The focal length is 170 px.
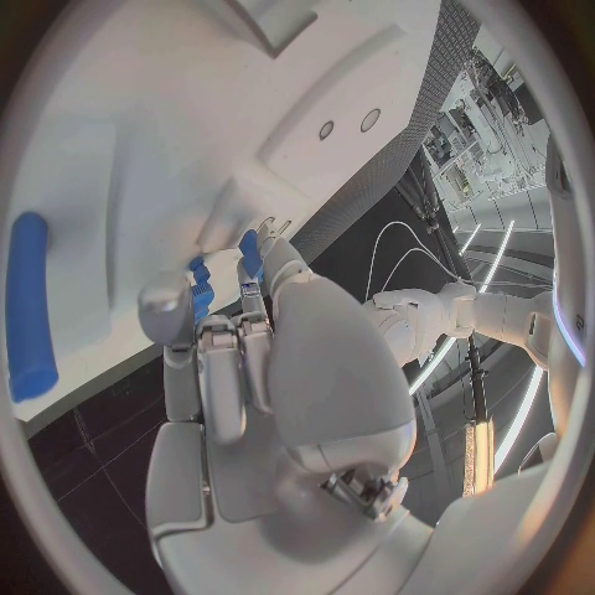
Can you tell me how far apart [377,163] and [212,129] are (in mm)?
258

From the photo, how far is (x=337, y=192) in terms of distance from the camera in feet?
0.74

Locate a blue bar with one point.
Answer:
(30, 304)

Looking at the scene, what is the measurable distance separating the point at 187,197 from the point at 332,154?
11.3cm

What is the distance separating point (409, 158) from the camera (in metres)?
0.29

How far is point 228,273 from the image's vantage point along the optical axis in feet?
0.66

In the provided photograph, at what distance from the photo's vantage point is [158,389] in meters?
0.54

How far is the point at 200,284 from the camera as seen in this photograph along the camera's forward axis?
125 mm

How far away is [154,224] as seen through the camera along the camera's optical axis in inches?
2.69

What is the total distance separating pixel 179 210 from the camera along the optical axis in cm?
7.5

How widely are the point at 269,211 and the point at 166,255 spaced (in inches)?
3.35

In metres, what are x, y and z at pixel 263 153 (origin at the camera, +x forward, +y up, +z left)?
(0.083, 0.067, 0.016)

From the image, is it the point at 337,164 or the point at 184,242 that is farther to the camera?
the point at 337,164

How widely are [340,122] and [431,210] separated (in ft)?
2.13

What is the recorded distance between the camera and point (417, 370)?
3.149 feet

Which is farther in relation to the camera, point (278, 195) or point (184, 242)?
point (278, 195)

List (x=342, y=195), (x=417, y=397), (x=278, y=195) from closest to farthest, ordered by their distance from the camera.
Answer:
(x=278, y=195), (x=342, y=195), (x=417, y=397)

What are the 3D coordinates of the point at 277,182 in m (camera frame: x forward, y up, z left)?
(0.113, 0.068, 0.011)
